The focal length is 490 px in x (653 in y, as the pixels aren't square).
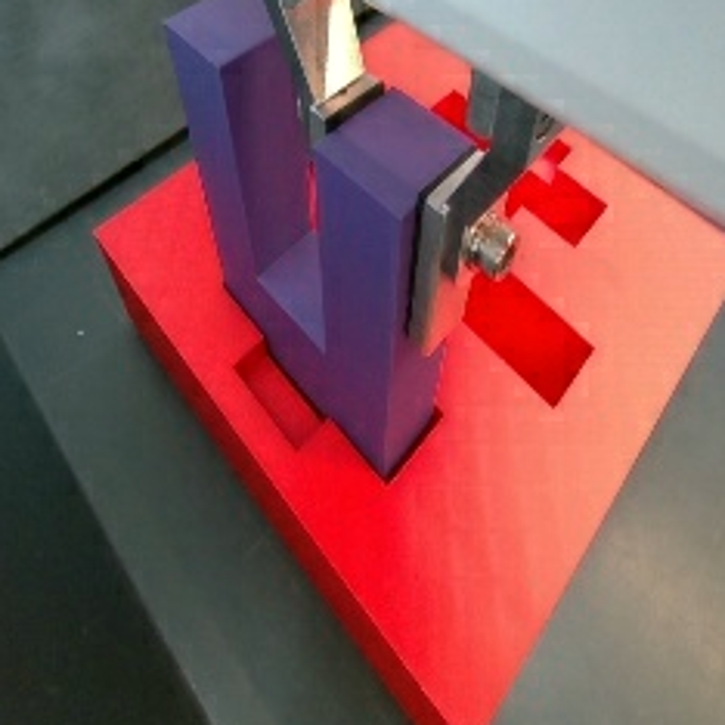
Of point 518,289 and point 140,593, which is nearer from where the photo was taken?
point 140,593

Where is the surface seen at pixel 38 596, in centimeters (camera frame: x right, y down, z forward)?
(-10.5, 5.7, 15.3)

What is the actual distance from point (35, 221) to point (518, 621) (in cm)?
31.8

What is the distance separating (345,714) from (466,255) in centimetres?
14.8

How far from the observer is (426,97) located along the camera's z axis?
28.8 centimetres

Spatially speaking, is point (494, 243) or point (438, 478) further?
point (438, 478)

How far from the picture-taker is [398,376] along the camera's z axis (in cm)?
15.7

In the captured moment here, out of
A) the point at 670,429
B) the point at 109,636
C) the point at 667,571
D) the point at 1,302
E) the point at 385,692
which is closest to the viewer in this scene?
the point at 109,636

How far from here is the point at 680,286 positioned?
23.0 cm

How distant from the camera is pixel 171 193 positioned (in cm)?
24.5

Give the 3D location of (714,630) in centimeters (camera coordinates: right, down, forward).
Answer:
(15.5, 8.9, 21.3)

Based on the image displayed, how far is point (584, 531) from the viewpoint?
0.575 ft

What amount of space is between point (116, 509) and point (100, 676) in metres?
0.082

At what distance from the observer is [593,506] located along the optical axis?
0.180 metres

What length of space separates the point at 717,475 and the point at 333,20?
0.249 metres

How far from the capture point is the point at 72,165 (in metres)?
0.306

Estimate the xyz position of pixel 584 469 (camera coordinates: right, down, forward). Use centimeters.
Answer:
(8.5, 3.1, 18.6)

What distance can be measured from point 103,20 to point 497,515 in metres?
0.328

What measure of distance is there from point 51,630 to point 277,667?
0.086m

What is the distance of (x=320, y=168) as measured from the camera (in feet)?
0.426

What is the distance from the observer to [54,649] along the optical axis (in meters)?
0.144

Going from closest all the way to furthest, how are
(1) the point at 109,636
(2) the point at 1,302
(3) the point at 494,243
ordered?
(3) the point at 494,243, (1) the point at 109,636, (2) the point at 1,302
